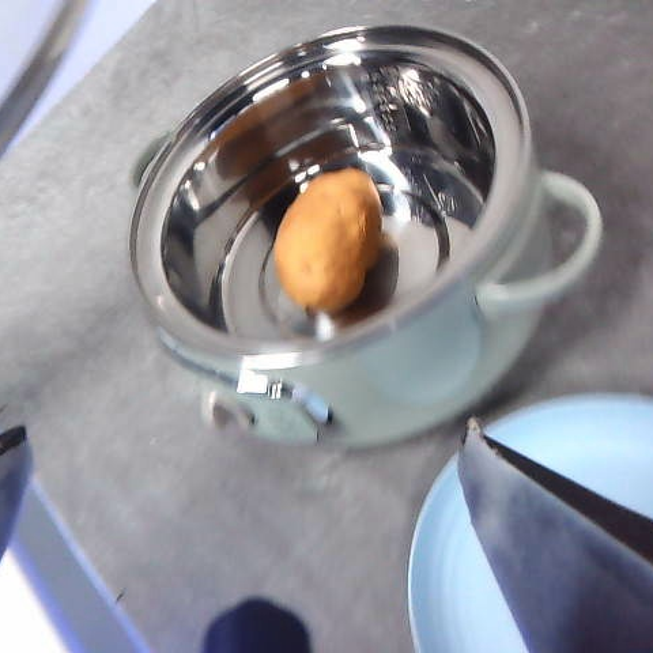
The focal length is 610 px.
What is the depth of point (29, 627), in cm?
43.5
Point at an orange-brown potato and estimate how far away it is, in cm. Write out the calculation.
Position in the image: (331, 238)
Edges: (296, 304), (364, 172)
Size in the image = sqrt((364 - 296)^2 + (304 - 172)^2) = 148 px
True size: about 9.3 cm
Distance from the camera = focal length * true size / size in the image = 610 * 9.3 / 148 = 38.3 cm
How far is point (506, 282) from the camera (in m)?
0.290
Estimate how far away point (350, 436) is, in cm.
35.7
